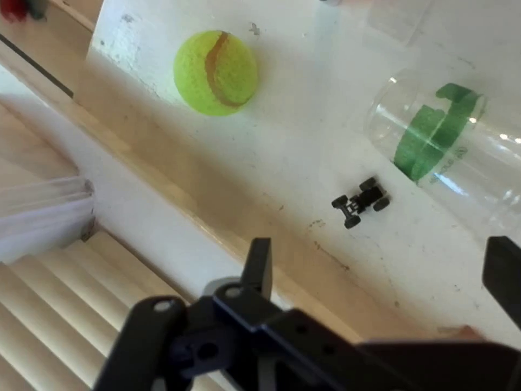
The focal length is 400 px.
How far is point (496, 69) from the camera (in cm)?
26.1
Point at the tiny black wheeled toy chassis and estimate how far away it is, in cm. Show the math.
Location: (362, 202)
Edges: (343, 213), (383, 188)
Size in pixels = √((383 - 343)² + (213 - 188)²) = 47 px
True size ≈ 3.6 cm
Distance from the camera = focal length · true size / size in pixels = 400 · 3.6 / 47 = 30.6 cm
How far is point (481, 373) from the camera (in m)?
0.086
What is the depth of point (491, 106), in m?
0.267
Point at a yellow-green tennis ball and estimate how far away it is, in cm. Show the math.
Location: (216, 73)
Edges: (185, 102), (245, 42)
Size in pixels = √((245 - 185)² + (102 - 42)²) = 85 px
True size ≈ 6.2 cm
Distance from the camera = focal length · true size / size in pixels = 400 · 6.2 / 85 = 29.2 cm
